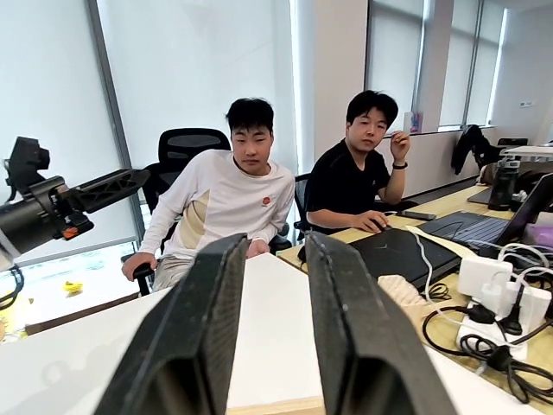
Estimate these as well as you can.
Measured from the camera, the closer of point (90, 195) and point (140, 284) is point (90, 195).
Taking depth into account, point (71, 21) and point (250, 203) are one thousand one hundred twenty-four millimetres apart.
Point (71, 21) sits one thousand one hundred twenty-five millimetres from the camera.
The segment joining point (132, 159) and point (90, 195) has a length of one thousand three hundred four millimetres.
